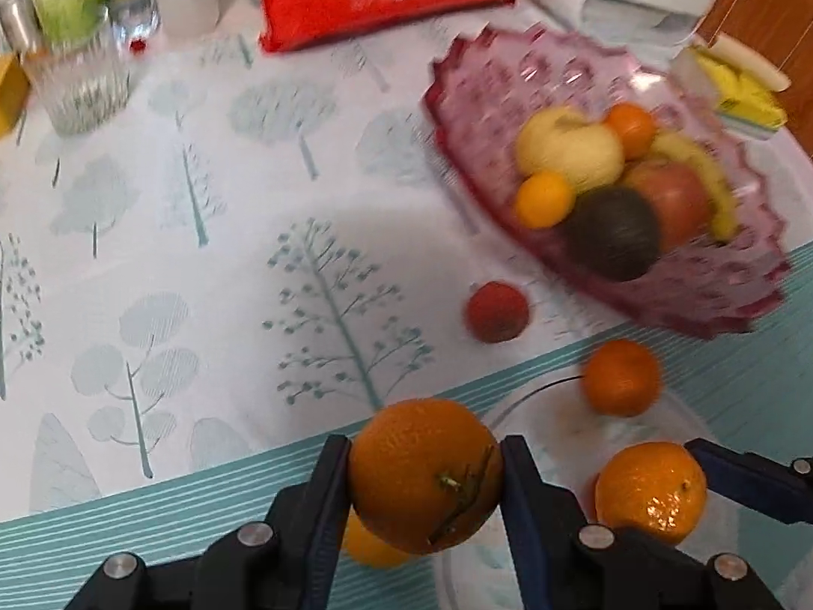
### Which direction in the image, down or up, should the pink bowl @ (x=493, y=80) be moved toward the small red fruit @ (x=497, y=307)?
Down

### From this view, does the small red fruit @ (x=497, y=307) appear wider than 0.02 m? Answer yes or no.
Yes

